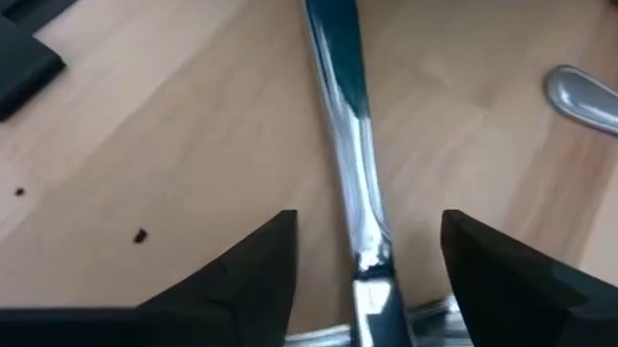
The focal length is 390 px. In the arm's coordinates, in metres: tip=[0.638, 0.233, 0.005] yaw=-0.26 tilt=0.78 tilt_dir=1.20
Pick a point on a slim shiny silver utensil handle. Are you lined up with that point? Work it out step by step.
Slim shiny silver utensil handle: at (348, 122)
Going straight down, the gripper lands at: (369, 225)
Gap right in the picture: about -0.008 m
Gap up in the picture: about 0.025 m
Picture right, in the arm's axes = (cos(yaw), sin(yaw)) = (cos(-0.26), sin(-0.26)) = (0.966, -0.257)
Picture up, in the arm's axes = (-sin(yaw), cos(yaw)) = (0.257, 0.966)
Move = gap right * picture right + gap up * picture up = -0.008 * (0.966, -0.257) + 0.025 * (0.257, 0.966) = (-0.001, 0.026) m
Goal = tip + move = (0.638, 0.233) + (-0.001, 0.026) = (0.637, 0.259) m
Length of the move = sqrt((-0.001)^2 + 0.026^2) = 0.026 m
Lined up (within 0.02 m)? 0.026 >= 0.02, so no
